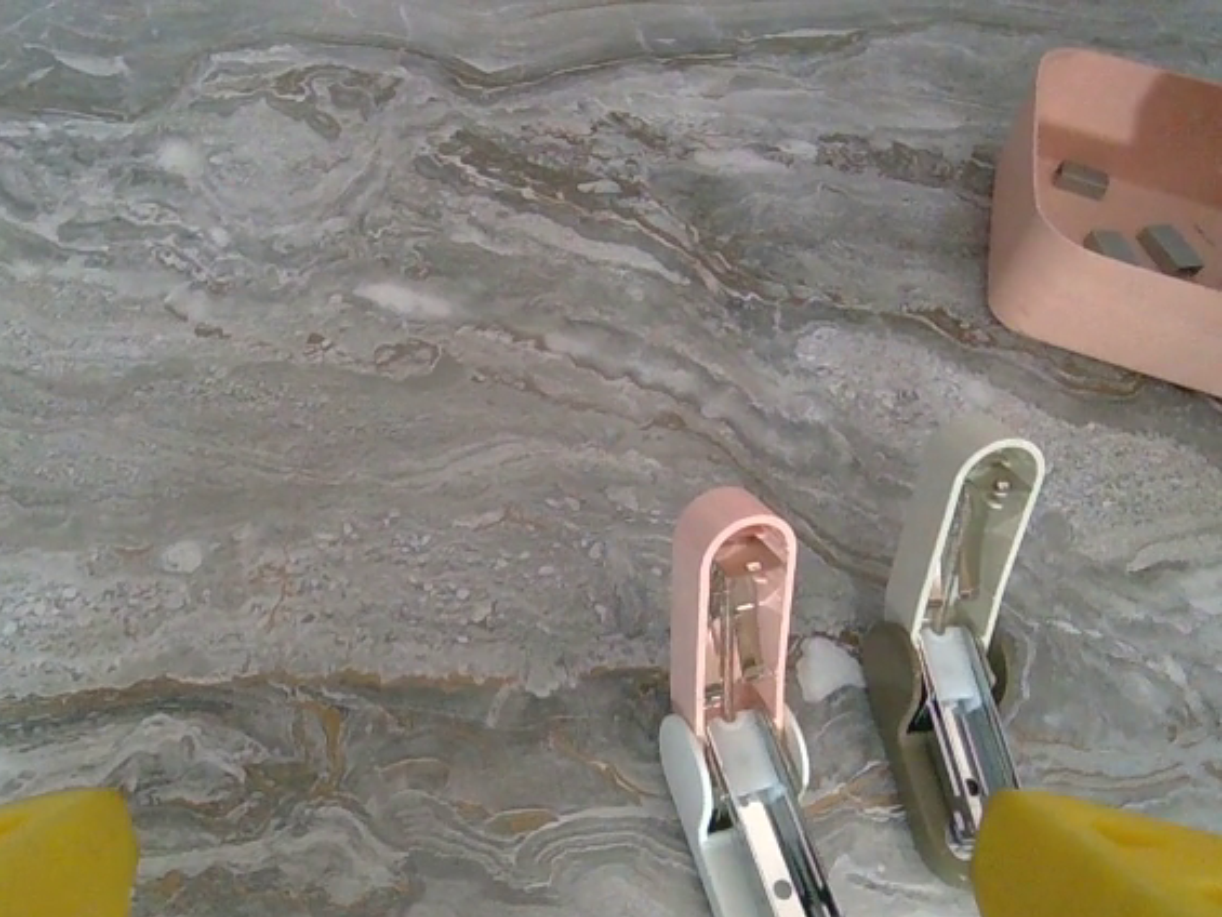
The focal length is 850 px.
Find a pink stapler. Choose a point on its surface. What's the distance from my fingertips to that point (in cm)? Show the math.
Where the fingertips would meet: at (552, 839), depth ≈ 9.3 cm
Pink stapler: at (734, 755), depth ≈ 19.6 cm
Forward = object depth - fingertip depth = 19.6 - 9.3 = 10.3 cm
Right of the fingertips ≈ 4.4 cm
Down from the fingertips ≈ 1.9 cm
Total distance = √(forward² + right² + down²) = √(10.3² + 4.4² + 1.9²) = 11.4 cm
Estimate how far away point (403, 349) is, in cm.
27.7
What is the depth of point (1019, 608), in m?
0.249
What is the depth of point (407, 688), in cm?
21.8
